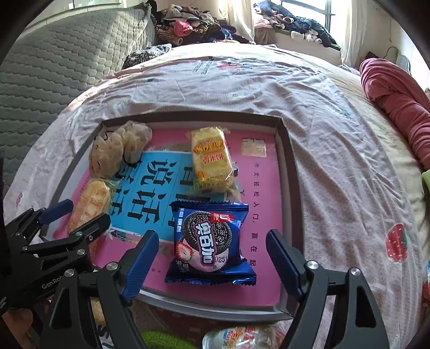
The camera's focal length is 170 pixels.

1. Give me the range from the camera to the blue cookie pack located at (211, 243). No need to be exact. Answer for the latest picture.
12 cm.
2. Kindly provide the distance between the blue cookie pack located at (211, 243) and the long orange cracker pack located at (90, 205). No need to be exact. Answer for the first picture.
14 cm.
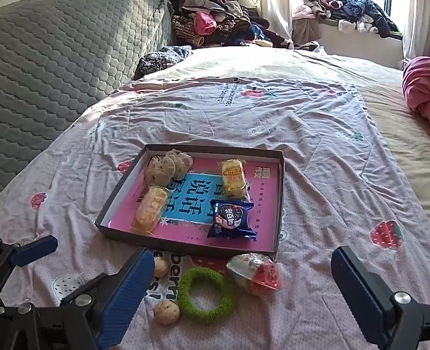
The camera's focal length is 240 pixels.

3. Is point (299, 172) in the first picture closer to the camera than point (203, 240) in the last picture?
Yes.
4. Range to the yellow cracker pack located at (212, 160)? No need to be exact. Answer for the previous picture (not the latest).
17 cm.
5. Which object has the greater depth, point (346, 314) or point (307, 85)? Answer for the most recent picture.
Point (307, 85).
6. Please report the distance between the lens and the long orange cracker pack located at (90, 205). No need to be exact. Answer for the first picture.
14 cm.
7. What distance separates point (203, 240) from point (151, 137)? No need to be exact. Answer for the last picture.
34 cm.
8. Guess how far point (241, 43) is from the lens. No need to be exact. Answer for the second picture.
159 cm.
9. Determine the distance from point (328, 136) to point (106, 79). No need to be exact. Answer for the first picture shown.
82 cm.
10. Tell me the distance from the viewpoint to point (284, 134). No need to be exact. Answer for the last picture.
54 cm.
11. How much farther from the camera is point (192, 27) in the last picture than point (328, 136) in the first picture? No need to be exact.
132 cm.
